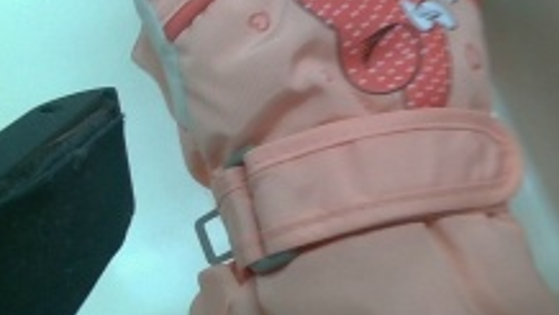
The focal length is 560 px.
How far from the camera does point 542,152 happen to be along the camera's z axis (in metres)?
0.201

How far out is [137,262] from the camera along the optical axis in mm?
222

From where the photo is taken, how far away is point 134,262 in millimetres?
222

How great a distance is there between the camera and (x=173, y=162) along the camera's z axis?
23.1 centimetres

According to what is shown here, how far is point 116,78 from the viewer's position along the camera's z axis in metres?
0.242

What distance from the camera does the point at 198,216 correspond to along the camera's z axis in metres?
0.224

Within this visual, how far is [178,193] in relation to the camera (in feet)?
0.747

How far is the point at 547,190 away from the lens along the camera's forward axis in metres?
0.203
